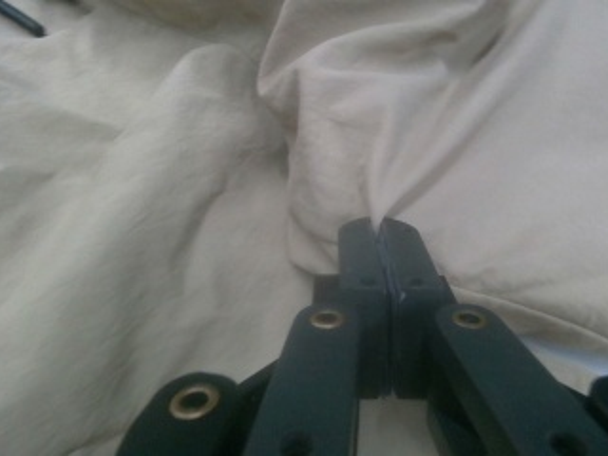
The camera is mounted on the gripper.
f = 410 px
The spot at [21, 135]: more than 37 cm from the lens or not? nope
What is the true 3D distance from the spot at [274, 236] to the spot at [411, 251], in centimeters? 7.7 cm
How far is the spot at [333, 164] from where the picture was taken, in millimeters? 132 mm
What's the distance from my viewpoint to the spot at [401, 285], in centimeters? 7.9 cm
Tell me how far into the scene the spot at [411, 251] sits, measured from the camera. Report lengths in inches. 3.6 in
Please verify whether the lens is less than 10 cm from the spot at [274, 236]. nope
